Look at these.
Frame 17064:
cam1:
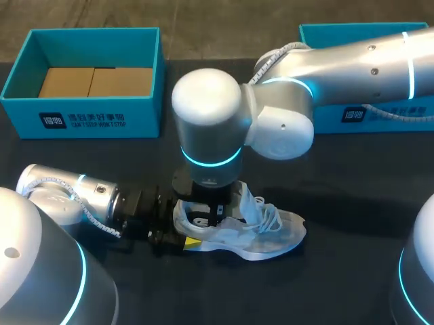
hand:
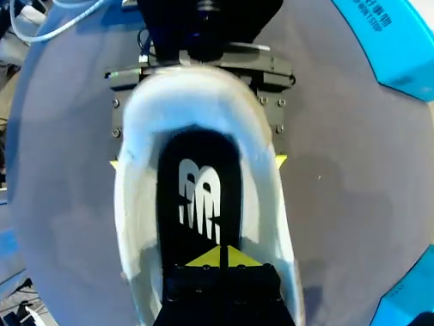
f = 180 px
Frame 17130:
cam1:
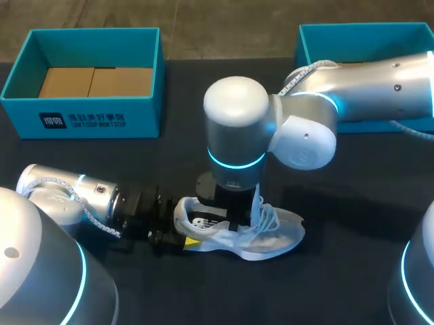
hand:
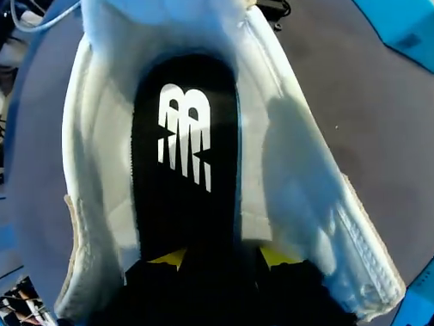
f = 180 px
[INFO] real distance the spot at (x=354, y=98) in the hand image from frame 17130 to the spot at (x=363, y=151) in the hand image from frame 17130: 5.4 centimeters.
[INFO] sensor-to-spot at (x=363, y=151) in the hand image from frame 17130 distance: 13.0 centimeters.
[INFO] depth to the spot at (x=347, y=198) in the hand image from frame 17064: 16.8 centimeters.
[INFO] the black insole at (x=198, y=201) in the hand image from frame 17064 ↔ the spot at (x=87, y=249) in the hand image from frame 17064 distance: 15.3 centimeters.
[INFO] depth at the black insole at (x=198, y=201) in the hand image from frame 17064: 12.0 centimeters.
